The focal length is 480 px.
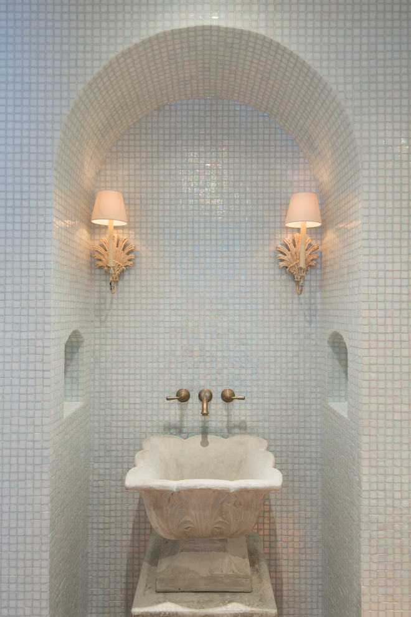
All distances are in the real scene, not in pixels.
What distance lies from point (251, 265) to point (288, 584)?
5.36ft

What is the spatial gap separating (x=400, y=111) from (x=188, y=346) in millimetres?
1412

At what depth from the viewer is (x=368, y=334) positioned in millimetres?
1849

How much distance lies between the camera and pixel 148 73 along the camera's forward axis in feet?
6.90

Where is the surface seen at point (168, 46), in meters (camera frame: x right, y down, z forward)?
(-0.15, -1.08, 1.96)

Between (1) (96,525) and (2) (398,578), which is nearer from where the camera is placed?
(2) (398,578)

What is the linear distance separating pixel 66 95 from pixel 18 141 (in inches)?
10.2

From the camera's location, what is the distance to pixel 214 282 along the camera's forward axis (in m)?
2.46

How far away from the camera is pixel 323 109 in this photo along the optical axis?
6.54 ft

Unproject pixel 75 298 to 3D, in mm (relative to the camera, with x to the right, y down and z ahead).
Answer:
(-604, -45, 2207)

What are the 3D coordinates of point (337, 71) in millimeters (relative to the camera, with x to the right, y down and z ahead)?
(515, -923, 1857)

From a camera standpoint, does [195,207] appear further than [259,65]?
Yes

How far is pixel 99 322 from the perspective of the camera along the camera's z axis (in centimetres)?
247

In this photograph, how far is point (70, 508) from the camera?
2.13 metres

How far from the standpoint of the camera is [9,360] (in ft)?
6.14

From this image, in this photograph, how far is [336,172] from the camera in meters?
2.12

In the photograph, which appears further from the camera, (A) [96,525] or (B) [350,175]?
(A) [96,525]

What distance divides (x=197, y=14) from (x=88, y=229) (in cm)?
109

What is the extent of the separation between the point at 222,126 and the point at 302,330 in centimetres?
113

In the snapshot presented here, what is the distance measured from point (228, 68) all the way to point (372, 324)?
1.30 metres

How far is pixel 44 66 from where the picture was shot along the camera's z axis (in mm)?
1861
